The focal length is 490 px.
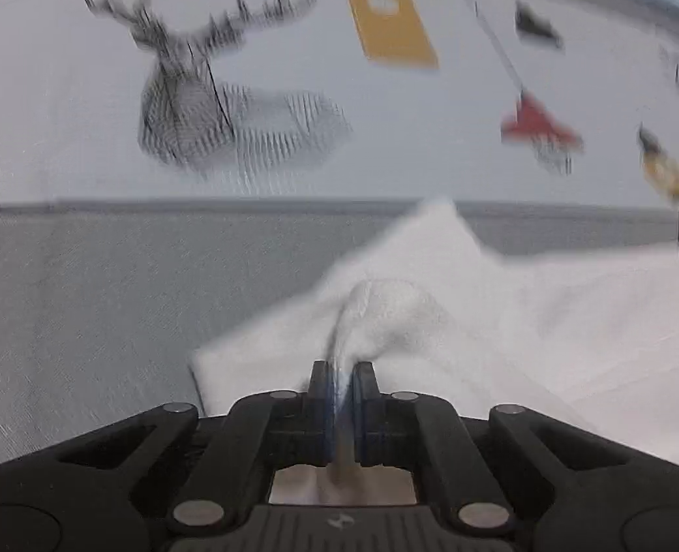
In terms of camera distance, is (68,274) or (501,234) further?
(501,234)

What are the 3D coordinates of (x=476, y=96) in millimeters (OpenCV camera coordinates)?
(101, -131, 330)

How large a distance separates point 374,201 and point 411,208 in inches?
0.85

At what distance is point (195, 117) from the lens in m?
0.27

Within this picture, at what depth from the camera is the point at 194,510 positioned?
62 millimetres

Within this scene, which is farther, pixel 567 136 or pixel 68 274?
pixel 567 136

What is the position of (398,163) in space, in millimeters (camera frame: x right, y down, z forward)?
(35, -67, 281)

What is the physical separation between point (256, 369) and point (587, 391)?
173 mm

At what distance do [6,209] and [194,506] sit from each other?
0.23 m

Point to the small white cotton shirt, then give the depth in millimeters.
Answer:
(584, 340), 246 millimeters

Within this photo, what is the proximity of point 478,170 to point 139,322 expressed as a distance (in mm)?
218

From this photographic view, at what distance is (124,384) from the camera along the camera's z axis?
0.19 m

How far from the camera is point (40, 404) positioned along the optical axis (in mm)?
178

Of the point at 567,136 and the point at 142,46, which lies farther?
the point at 567,136

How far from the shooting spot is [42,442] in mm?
171

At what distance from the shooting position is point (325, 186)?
262 mm

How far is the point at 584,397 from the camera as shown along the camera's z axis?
23.0 cm

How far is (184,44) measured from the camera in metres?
0.29
